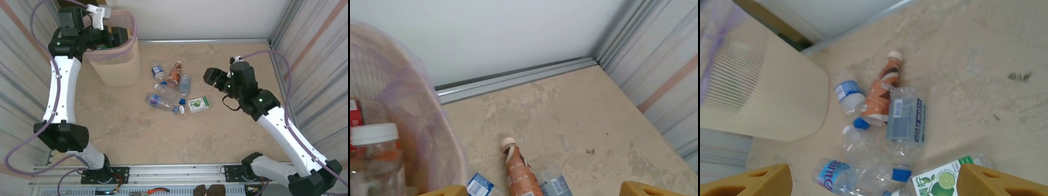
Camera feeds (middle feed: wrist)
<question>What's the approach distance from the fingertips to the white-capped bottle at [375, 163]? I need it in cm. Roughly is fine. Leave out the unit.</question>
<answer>12</answer>
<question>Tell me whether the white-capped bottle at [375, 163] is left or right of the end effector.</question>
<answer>left</answer>
